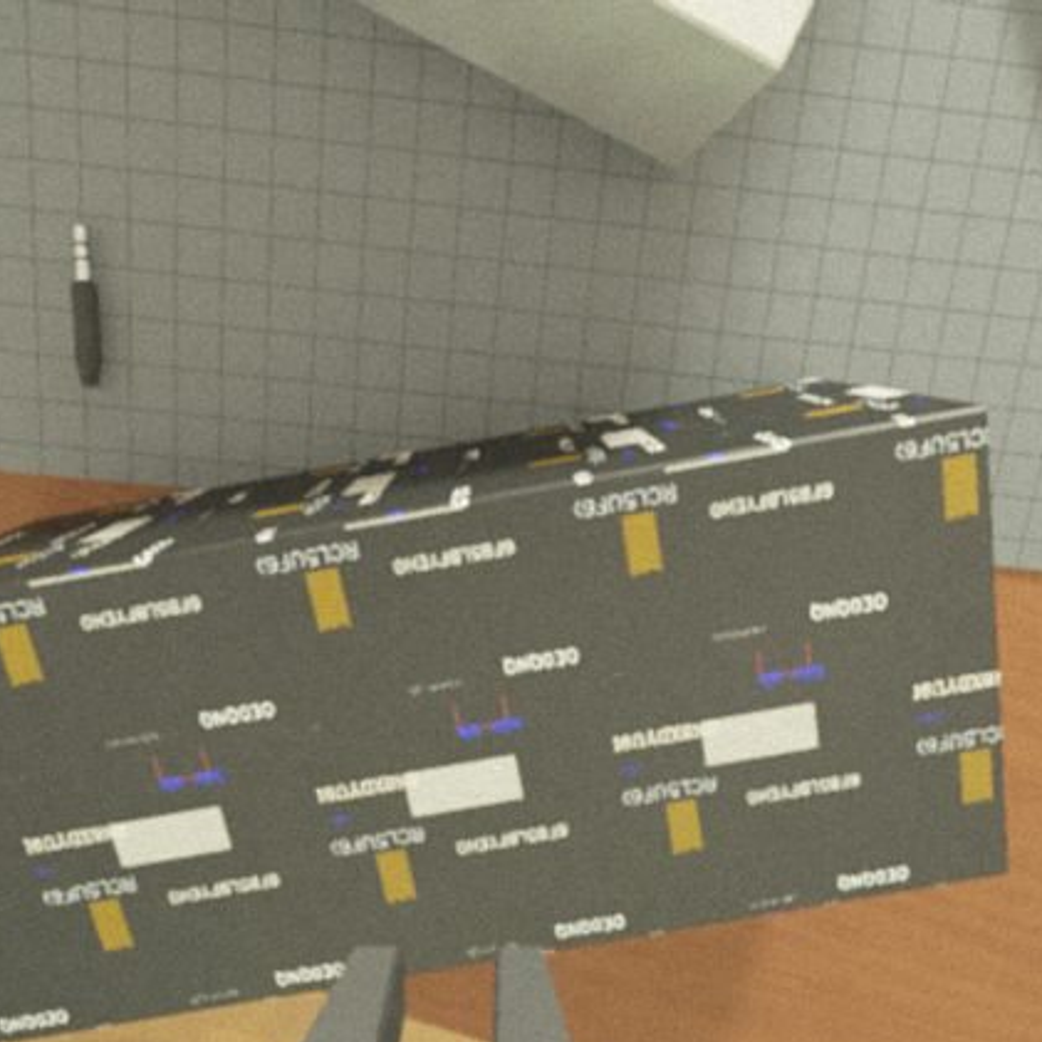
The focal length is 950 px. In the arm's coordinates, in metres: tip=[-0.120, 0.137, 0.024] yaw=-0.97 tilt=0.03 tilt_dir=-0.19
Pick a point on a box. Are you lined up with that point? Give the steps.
Box: at (431, 706)
Where the gripper would land: (468, 769)
Gap right in the image ≈ -0.007 m
Gap up in the image ≈ 0.013 m
Image right, in the arm's axes = (cos(yaw), sin(yaw)) = (cos(-0.97), sin(-0.97)) = (0.565, -0.825)
Image up, in the arm's axes = (-sin(yaw), cos(yaw)) = (0.825, 0.565)
Move = gap right · image right + gap up · image up = -0.007 · (0.565, -0.825) + 0.013 · (0.825, 0.565) = (0.007, 0.013) m
New position = tip + move = (-0.120, 0.137) + (0.007, 0.013) = (-0.113, 0.150) m
Length of the move = √(0.007² + 0.013²) = 0.015 m
Lined up (within 0.02 m)? 0.015 < 0.02, so yes
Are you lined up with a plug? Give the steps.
Plug: at (85, 313)
Where the gripper would land: (468, 769)
Gap right in the image ≈ -0.100 m
Gap up in the image ≈ 0.086 m
Image right, in the arm's axes = (cos(yaw), sin(yaw)) = (cos(-0.97), sin(-0.97)) = (0.565, -0.825)
Image up, in the arm's axes = (-sin(yaw), cos(yaw)) = (0.825, 0.565)
Move = gap right · image right + gap up · image up = -0.100 · (0.565, -0.825) + 0.086 · (0.825, 0.565) = (0.014, 0.131) m
New position = tip + move = (-0.120, 0.137) + (0.014, 0.131) = (-0.106, 0.268) m
Length of the move = √(0.014² + 0.131²) = 0.132 m
Lined up (within 0.02 m)? 0.132 ≥ 0.02, so no
